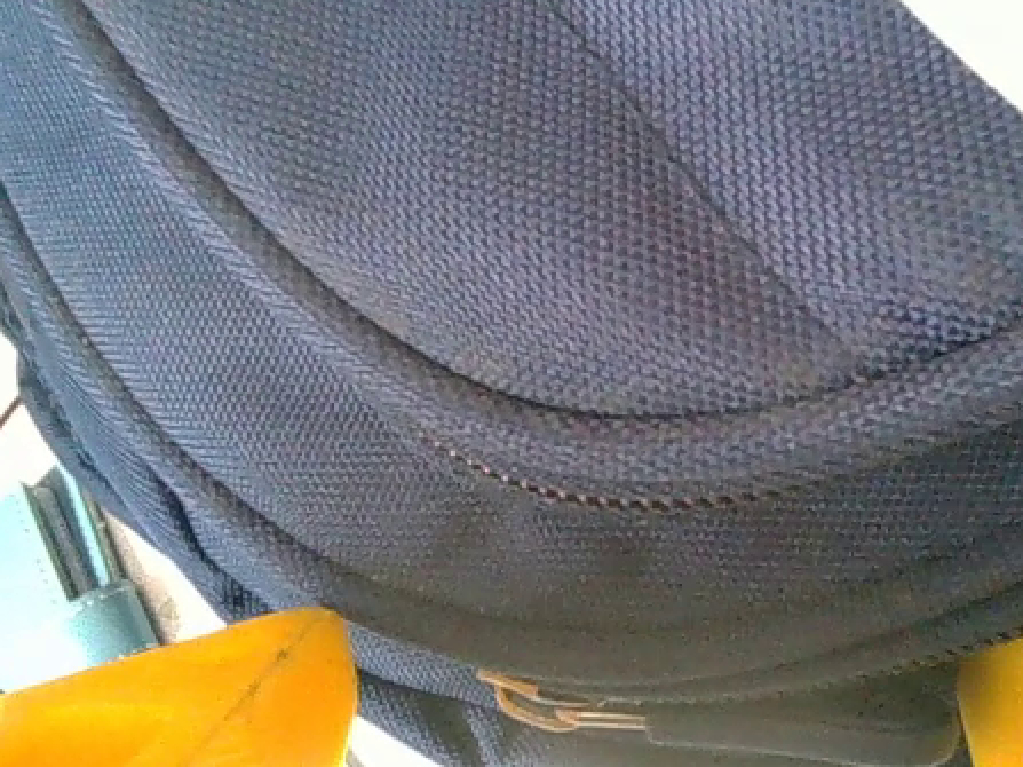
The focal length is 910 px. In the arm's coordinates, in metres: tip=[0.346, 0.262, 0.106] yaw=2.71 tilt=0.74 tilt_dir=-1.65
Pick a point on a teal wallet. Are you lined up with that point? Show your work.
Teal wallet: at (19, 605)
Where the gripper would land if lowered vertically: (655, 652)
Gap right in the picture ≈ -0.209 m
Gap up in the picture ≈ -0.007 m (measured parallel to the ground, though from here the point appears above the landing spot)
Picture right, in the arm's axes = (cos(yaw), sin(yaw)) = (cos(2.71), sin(2.71)) = (-0.908, 0.418)
Picture up, in the arm's axes = (-sin(yaw), cos(yaw)) = (-0.418, -0.908)
Move = gap right × picture right + gap up × picture up = -0.209 × (-0.908, 0.418) + (-0.007) × (-0.418, -0.908) = (0.193, -0.081) m
New position = tip + move = (0.346, 0.262) + (0.193, -0.081) = (0.539, 0.181) m
Length of the move = √(0.193² + (-0.081)²) = 0.209 m
Lined up (within 0.02 m)? 0.209 ≥ 0.02, so no
